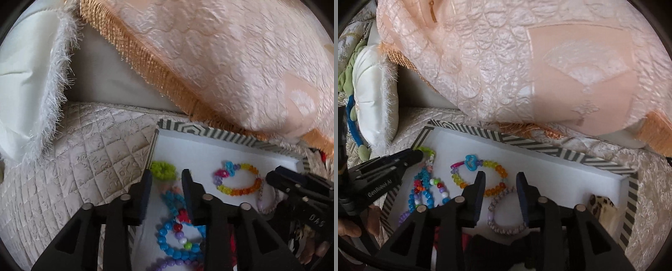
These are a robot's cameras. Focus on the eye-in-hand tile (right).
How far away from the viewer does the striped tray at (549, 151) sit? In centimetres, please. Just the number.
13.4
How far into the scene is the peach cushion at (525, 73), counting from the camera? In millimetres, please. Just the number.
106
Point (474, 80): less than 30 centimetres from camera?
yes
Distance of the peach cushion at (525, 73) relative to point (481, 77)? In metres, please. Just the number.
0.055
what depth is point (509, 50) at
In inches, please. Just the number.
4.2
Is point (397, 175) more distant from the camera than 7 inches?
no
